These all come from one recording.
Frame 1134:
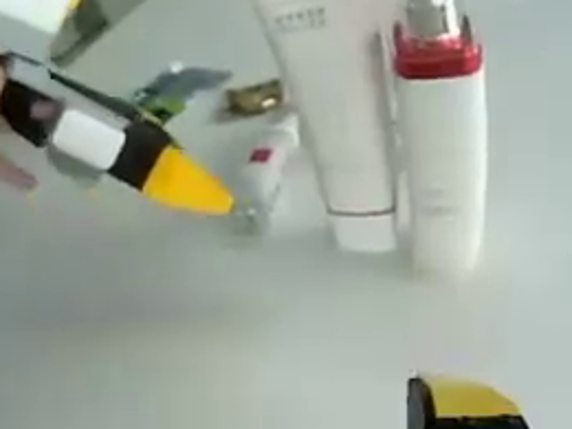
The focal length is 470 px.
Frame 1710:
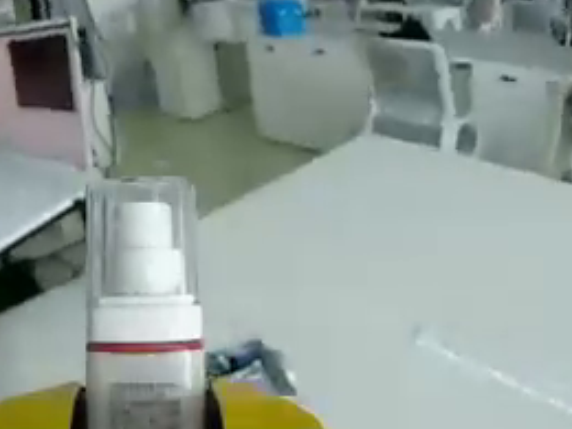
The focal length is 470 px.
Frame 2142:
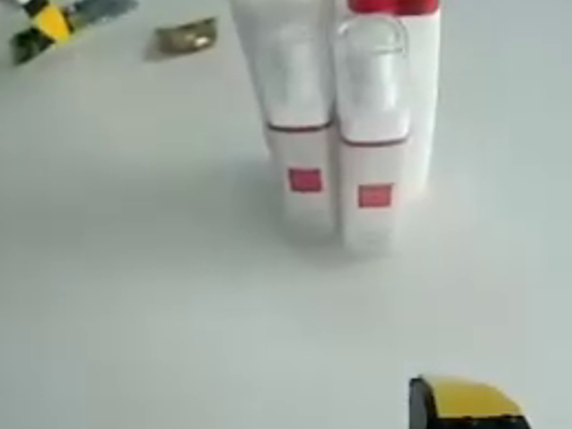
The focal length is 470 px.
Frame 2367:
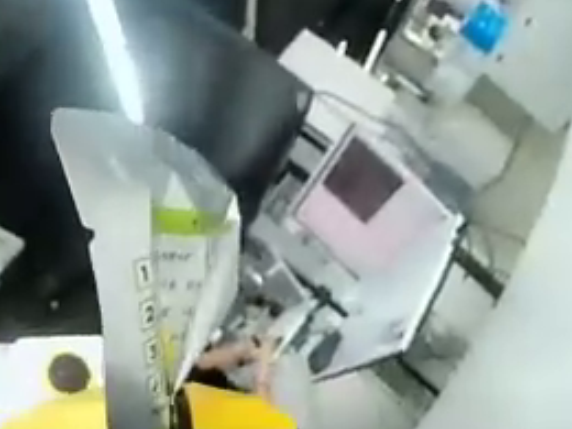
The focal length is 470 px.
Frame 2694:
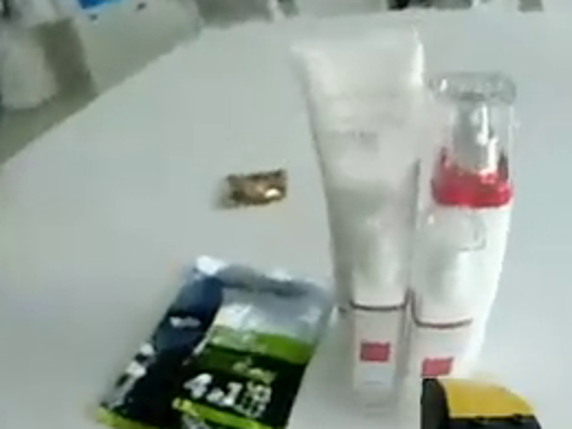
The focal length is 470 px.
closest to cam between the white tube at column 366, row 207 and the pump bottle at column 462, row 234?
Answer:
the pump bottle
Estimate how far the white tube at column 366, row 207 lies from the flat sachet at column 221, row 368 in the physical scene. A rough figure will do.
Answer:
141 mm
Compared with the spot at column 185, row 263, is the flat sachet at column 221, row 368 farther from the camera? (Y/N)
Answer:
N
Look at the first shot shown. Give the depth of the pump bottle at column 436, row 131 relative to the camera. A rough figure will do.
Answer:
183 mm
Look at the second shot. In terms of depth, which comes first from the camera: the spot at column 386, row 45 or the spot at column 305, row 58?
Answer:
the spot at column 386, row 45
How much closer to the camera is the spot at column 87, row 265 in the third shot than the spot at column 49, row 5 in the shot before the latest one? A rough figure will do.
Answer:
1940 mm
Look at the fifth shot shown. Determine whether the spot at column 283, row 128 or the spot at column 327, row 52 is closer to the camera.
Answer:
the spot at column 327, row 52
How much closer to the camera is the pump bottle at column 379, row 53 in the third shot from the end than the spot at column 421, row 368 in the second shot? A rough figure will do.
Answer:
352 mm
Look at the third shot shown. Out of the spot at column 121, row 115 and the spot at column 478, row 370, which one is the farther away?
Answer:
the spot at column 121, row 115
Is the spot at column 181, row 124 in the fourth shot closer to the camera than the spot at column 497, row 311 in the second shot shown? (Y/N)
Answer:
N
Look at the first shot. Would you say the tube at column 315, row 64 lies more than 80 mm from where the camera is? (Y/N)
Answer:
Y
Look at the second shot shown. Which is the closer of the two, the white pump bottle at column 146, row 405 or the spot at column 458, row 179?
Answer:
the white pump bottle at column 146, row 405
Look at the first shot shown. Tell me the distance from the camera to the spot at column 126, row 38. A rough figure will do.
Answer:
740 mm
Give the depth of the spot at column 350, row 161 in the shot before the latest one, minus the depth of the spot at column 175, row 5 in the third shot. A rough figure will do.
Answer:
351 mm
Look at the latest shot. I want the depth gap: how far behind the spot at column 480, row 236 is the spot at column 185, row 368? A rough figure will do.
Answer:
109 mm
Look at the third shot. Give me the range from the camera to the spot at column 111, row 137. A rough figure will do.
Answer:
331 mm
